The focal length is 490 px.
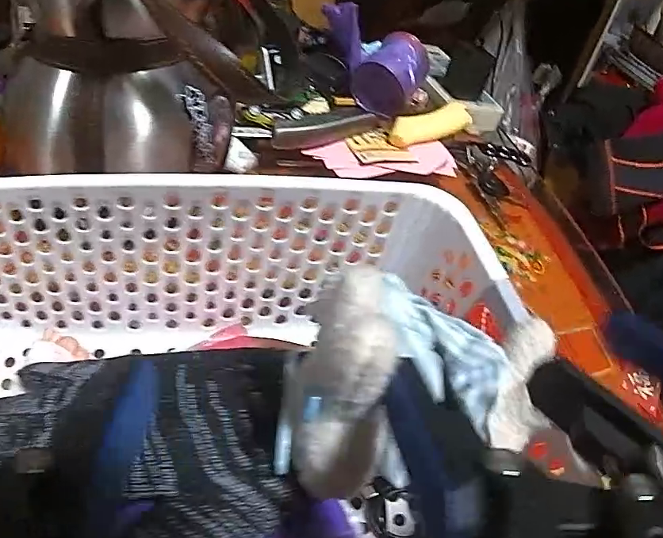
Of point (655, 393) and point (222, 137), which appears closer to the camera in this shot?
point (222, 137)

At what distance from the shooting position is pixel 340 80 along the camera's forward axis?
1.584 feet

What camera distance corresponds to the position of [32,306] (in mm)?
246

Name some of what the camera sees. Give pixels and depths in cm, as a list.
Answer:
- dark striped cloth [185, 451]: 14.3 cm
- white perforated basket [154, 202]: 22.4 cm
- steel kettle [115, 54]: 23.3 cm

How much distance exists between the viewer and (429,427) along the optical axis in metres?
0.096

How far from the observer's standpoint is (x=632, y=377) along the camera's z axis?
1.281ft

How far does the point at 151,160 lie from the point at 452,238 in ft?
0.580

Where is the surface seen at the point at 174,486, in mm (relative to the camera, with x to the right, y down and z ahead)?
(-46, 67, 132)

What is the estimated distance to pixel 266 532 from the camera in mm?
133

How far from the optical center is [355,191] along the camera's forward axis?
25.2 cm

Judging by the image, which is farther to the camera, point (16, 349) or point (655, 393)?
point (655, 393)

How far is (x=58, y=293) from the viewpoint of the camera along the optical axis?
246 mm

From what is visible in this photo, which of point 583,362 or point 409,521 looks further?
point 583,362

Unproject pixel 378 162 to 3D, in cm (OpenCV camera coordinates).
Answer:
(4.5, -10.0, 44.9)

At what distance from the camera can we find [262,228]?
256mm

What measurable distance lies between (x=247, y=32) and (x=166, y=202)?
116 millimetres

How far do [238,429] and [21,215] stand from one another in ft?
0.509

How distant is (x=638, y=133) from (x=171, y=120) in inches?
28.51
